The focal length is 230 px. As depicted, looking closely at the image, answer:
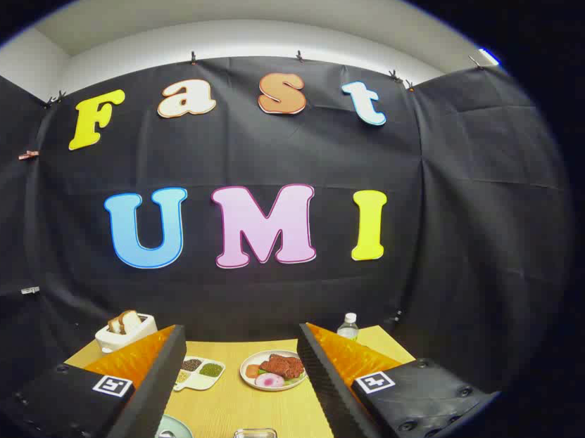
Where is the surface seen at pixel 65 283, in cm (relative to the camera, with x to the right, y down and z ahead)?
(-99.7, 31.7, 61.0)

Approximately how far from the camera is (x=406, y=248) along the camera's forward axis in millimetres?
962

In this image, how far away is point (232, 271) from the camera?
0.771 metres

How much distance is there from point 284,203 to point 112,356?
30.17 inches

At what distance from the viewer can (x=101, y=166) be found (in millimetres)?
666

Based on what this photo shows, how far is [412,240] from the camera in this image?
975mm

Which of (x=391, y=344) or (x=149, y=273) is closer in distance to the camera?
(x=391, y=344)

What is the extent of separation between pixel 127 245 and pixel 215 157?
19.67 inches

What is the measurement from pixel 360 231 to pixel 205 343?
30.64 inches

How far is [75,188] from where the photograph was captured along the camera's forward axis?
24.85 inches

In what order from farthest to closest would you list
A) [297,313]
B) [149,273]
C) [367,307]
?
[367,307] → [297,313] → [149,273]

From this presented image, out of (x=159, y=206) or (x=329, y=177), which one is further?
(x=329, y=177)

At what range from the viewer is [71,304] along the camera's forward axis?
60.4cm

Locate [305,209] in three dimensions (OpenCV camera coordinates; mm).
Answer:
(50, -41, 837)

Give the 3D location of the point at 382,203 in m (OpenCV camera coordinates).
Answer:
(0.387, -0.080, 0.934)

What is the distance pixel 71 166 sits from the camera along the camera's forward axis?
62.5 cm

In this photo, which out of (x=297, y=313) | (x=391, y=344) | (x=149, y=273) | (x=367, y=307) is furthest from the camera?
(x=367, y=307)

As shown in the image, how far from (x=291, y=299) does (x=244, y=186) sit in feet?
1.651

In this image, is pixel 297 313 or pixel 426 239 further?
pixel 426 239

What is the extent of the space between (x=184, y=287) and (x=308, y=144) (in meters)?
0.785

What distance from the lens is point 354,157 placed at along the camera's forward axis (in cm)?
92.1

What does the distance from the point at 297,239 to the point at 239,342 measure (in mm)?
490

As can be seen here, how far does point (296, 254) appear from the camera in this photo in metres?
0.823
